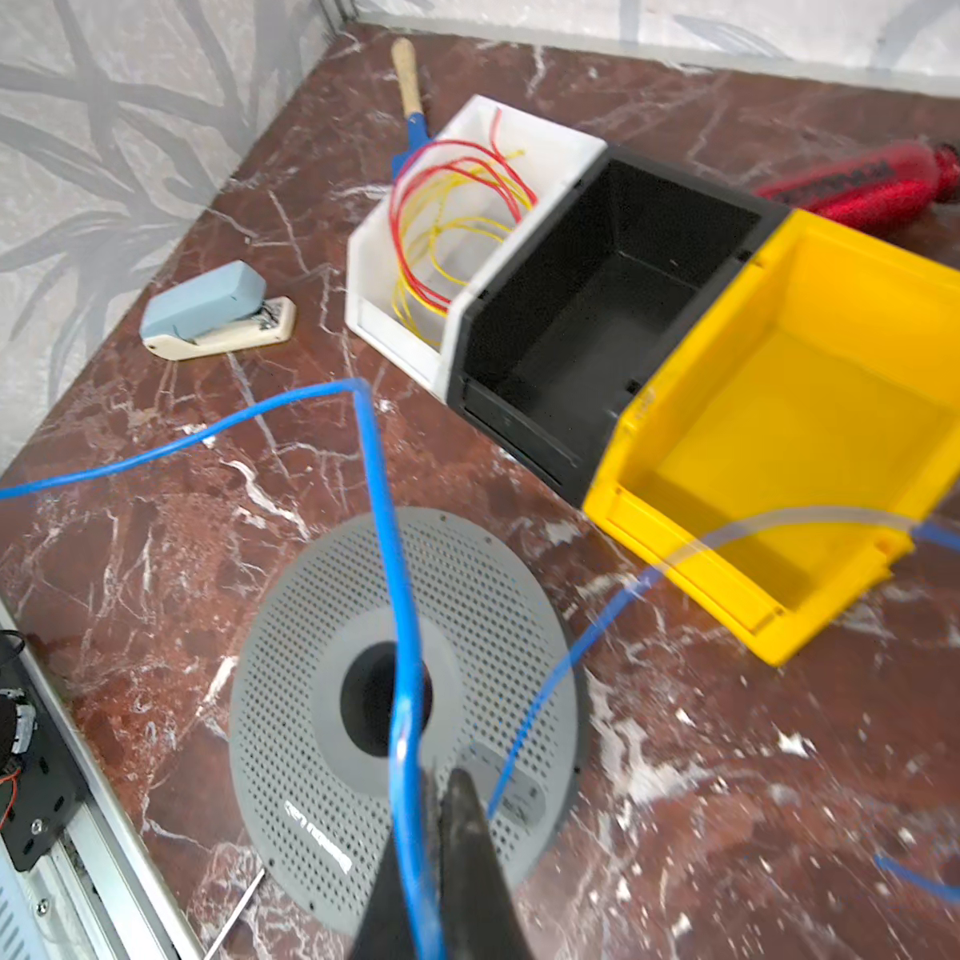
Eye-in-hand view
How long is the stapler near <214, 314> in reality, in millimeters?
Roughly 130 millimeters
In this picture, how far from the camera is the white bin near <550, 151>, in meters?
Roughly 0.376 meters
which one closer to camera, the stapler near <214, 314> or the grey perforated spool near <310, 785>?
The grey perforated spool
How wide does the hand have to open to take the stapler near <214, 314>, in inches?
Roughly 2.9 inches
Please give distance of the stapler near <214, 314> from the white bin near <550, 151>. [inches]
Roughly 12.0 inches
